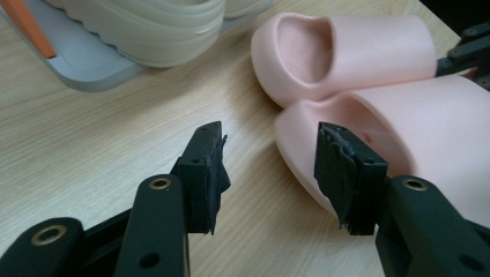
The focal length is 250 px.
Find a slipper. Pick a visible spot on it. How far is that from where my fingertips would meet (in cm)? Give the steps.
Where the fingertips would meet: at (266, 155), depth ≈ 11.4 cm
Slipper: at (320, 55), depth ≈ 21.3 cm
Ahead = object depth - fingertip depth = 21.3 - 11.4 = 9.9 cm
Right of the fingertips ≈ 5.5 cm
Down from the fingertips ≈ -7.8 cm
Total distance = √(ahead² + right² + down²) = √(9.9² + 5.5² + (-7.8)²) = 13.8 cm
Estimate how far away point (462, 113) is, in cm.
16.1
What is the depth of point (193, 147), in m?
0.086
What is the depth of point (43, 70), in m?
0.175
